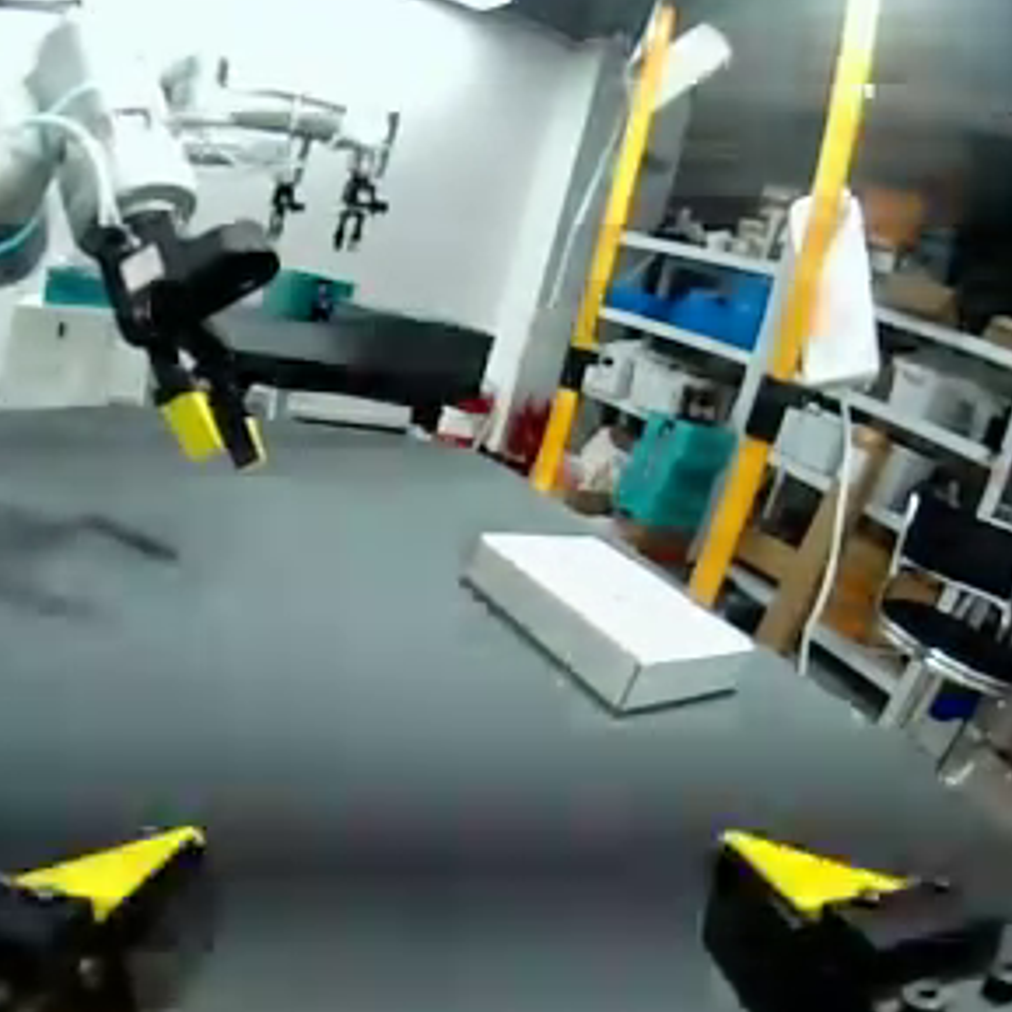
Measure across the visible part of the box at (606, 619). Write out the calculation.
True size ≈ 22.9 cm
Opposite edges: (491, 533), (712, 699)
Size in pixels = sqrt((712 - 491)^2 + (699 - 533)^2) = 276 px
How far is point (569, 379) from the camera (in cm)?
128.3
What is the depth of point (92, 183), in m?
0.43
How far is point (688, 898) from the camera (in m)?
0.33
